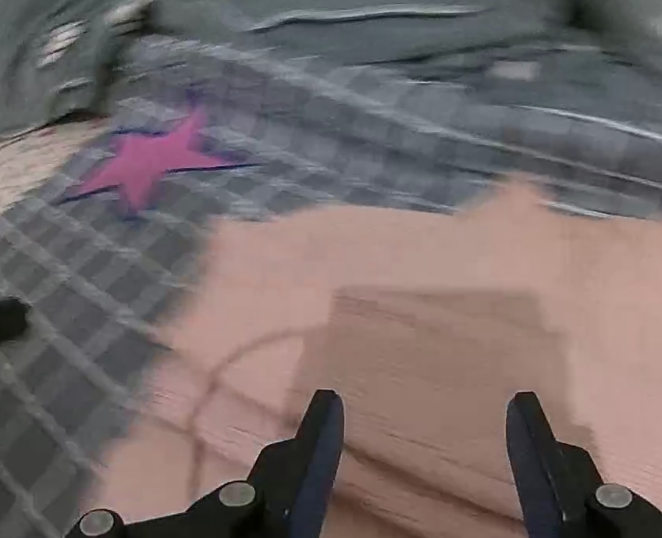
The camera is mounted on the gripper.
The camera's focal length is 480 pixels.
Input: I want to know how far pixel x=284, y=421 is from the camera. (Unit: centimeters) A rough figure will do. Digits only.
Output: 20
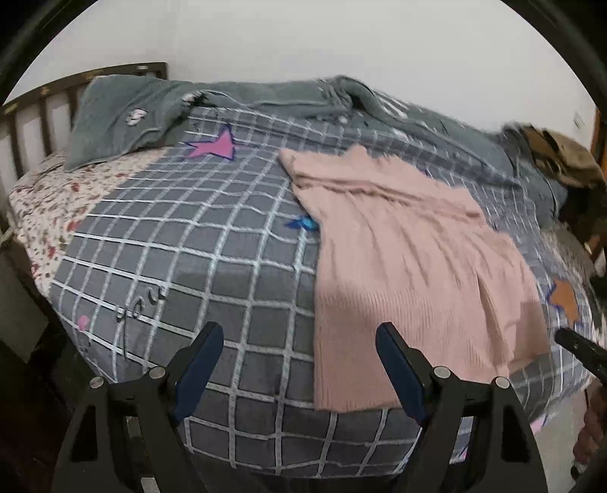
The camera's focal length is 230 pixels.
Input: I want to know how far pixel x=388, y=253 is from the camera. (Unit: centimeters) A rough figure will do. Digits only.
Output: 22
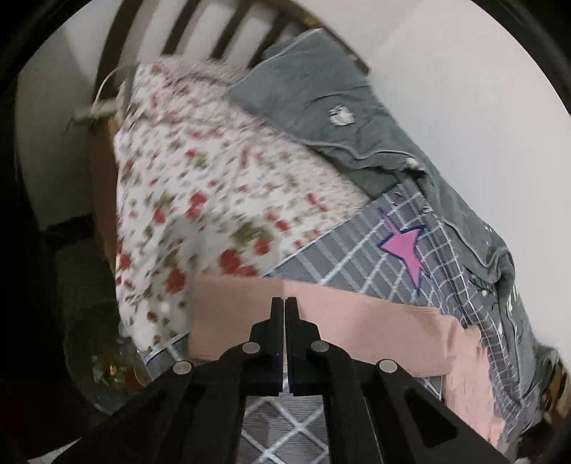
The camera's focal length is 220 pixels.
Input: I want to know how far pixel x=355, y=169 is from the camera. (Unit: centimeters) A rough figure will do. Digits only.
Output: 46
